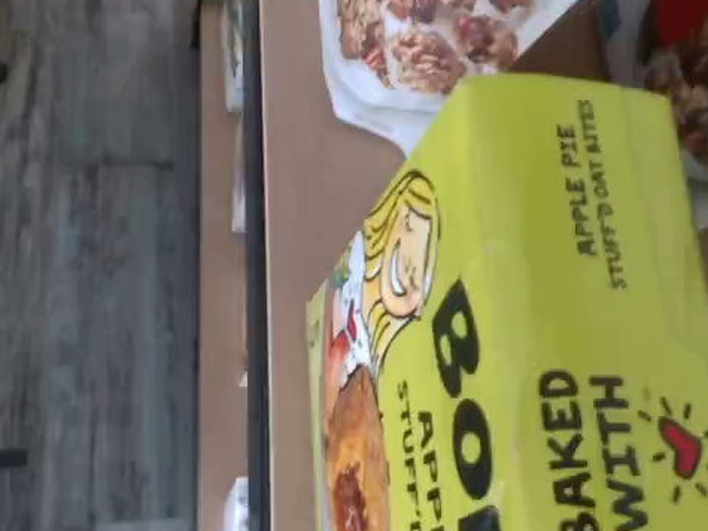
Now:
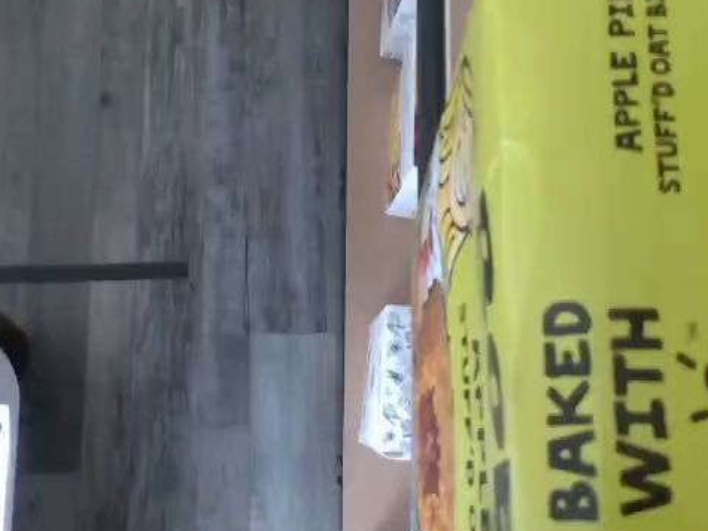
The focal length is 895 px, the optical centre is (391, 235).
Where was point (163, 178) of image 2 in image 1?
[3, 361]
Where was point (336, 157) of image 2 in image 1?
[189, 332]
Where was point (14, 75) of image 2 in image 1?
out of view
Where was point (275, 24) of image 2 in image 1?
[127, 204]
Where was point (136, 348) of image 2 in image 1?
out of view
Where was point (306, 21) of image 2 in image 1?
[159, 201]
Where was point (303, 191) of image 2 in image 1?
[154, 368]
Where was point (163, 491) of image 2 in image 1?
out of view
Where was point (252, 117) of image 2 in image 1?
[102, 294]
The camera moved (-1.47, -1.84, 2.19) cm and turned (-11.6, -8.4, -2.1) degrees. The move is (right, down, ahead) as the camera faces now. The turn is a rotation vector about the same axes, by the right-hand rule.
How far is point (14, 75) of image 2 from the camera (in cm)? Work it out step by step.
Same point in image 1: out of view, so can't triangulate
Estimated depth ≈ 102.4 cm
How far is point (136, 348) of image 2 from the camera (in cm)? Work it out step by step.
Same point in image 1: out of view, so can't triangulate
Estimated depth ≈ 97.5 cm
